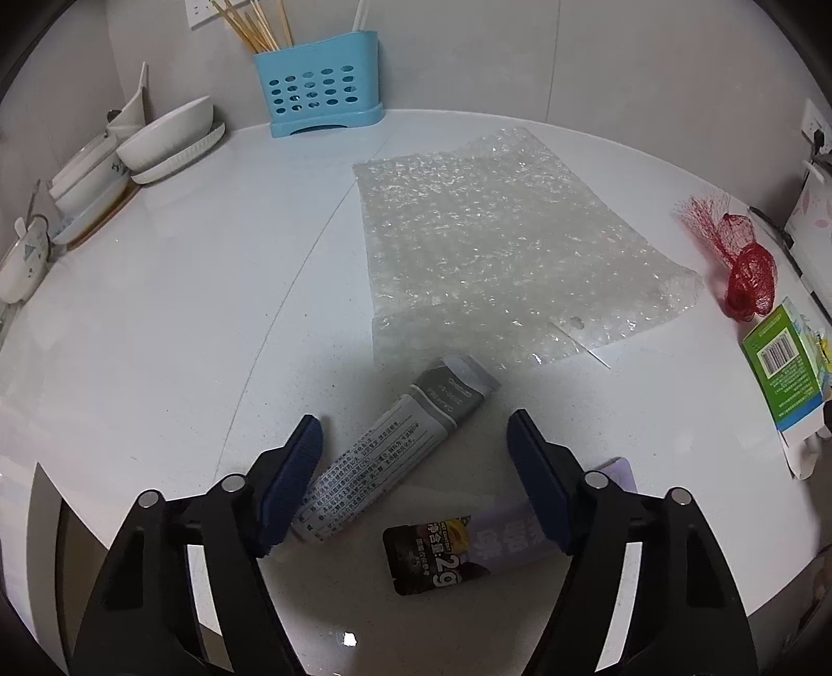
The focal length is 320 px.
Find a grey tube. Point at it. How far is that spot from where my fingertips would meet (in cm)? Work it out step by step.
Where the fingertips would meet: at (412, 425), depth ≈ 13.1 cm
Grey tube: at (386, 457), depth ≈ 10.8 cm
Forward = object depth - fingertip depth = 10.8 - 13.1 = -2.3 cm
Right of the fingertips ≈ -0.9 cm
Down from the fingertips ≈ 0.6 cm
Distance = sqrt(forward^2 + right^2 + down^2) = sqrt((-2.3)^2 + (-0.9)^2 + 0.6^2) = 2.5 cm
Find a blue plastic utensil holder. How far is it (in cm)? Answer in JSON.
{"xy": [322, 85], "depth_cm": 28.6}
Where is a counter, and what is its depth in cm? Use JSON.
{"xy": [156, 337], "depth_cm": 15.8}
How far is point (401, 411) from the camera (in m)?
0.118
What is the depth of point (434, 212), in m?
0.198
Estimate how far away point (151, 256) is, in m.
0.212
